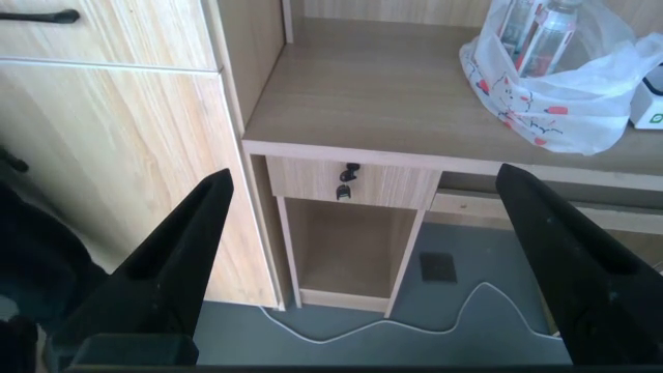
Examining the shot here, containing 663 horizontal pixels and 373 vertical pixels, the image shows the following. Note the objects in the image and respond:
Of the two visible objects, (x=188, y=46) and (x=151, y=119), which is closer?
(x=188, y=46)

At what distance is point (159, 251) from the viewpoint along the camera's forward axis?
9.0cm

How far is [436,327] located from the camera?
3.216 feet

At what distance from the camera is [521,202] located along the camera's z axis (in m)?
0.11

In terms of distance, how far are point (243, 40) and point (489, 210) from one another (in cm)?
48.4

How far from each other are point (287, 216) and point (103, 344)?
0.61 m

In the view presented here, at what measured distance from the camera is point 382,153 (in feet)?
1.64

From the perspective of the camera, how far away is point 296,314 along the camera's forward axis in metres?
0.99

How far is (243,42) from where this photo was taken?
1.557ft

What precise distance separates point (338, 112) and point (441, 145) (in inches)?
6.79

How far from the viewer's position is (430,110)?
1.850 feet

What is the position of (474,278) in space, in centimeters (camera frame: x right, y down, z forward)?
(46.2, 26.7, 107.1)

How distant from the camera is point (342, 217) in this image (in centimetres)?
105.8

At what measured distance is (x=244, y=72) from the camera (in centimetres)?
49.1

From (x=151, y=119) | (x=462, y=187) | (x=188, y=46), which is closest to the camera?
(x=188, y=46)

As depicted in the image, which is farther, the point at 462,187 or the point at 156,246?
the point at 462,187

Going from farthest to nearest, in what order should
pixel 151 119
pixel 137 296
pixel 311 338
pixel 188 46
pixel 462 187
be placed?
1. pixel 311 338
2. pixel 462 187
3. pixel 151 119
4. pixel 188 46
5. pixel 137 296

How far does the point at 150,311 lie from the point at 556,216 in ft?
0.36

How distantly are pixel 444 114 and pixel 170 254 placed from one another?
1.781 ft

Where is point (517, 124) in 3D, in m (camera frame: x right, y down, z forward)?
(0.294, -0.109, 0.525)

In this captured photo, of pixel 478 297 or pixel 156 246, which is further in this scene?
pixel 478 297

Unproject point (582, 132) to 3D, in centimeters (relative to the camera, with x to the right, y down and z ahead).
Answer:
(35.4, -8.7, 46.7)

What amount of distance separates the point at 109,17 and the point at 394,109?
1.335 feet
